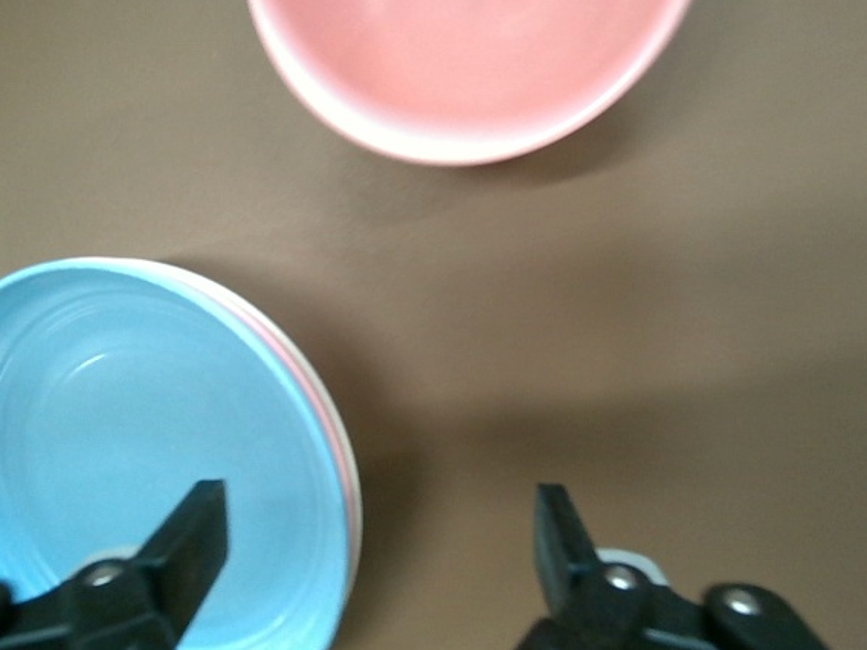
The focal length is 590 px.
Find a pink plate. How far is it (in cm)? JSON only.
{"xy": [443, 41], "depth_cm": 21.6}
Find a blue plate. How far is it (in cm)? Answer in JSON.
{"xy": [96, 386], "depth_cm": 25.3}
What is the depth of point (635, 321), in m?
0.224
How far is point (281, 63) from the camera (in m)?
0.185
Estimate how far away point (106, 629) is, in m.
0.091
